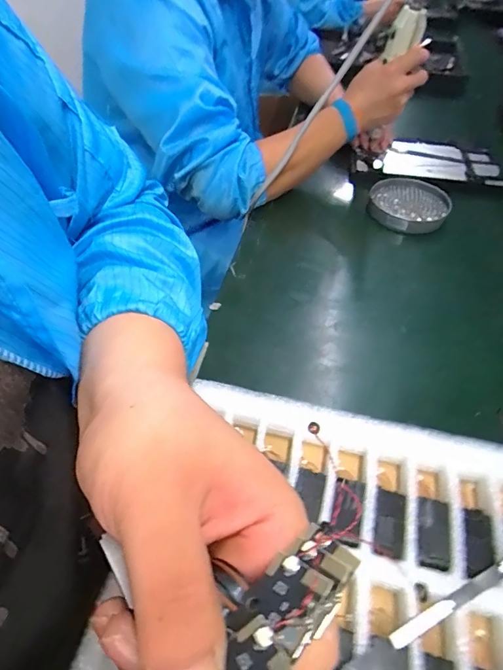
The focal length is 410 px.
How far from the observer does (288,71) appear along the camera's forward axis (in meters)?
0.850

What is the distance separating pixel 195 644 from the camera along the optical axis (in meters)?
0.106

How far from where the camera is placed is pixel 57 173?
24.2 cm

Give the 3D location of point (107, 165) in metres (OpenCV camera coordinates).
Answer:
(-0.102, -0.121, 0.293)

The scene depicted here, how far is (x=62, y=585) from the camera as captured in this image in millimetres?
216

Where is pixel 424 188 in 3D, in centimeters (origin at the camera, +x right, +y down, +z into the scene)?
(27.1, -22.9, 64.5)

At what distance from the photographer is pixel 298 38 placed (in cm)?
85.5

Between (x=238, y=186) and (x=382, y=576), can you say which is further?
(x=238, y=186)

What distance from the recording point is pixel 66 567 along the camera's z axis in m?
0.219

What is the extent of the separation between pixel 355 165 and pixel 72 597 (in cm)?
68.2

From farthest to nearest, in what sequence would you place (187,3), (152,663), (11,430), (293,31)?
1. (293,31)
2. (187,3)
3. (11,430)
4. (152,663)

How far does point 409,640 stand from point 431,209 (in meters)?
0.564

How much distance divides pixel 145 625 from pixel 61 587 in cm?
14.0

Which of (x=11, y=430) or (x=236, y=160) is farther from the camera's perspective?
(x=236, y=160)

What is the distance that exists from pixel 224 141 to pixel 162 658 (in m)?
0.580

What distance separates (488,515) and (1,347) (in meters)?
0.282

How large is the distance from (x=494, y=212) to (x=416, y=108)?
484mm

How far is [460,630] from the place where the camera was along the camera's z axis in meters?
0.208

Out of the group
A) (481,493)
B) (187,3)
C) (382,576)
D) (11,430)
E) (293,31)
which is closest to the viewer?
(11,430)

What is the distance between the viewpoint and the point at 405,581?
0.730 ft

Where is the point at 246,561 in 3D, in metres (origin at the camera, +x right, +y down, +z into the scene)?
(-0.002, 0.075, 0.137)

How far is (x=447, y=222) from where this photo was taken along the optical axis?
1.983 feet

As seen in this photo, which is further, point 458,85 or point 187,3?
point 458,85
